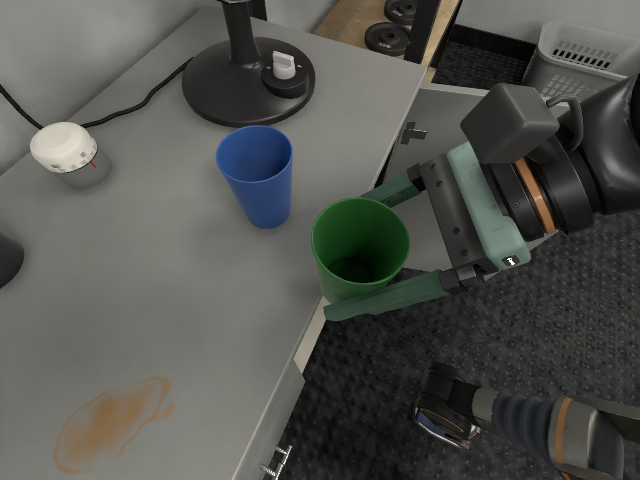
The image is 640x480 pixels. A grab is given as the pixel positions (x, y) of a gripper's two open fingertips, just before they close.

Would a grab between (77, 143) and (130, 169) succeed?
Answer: No

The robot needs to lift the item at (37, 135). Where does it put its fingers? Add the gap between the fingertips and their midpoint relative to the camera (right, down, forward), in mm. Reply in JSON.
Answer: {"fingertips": [[40, 176], [104, 138]], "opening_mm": 84, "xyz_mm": [-304, -103, 376]}

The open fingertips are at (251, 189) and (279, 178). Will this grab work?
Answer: No

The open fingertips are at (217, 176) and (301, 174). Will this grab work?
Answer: Yes

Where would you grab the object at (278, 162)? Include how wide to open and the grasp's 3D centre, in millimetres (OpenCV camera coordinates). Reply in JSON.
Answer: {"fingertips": [[216, 182], [300, 164]], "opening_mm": 90, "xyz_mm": [-64, -70, 320]}

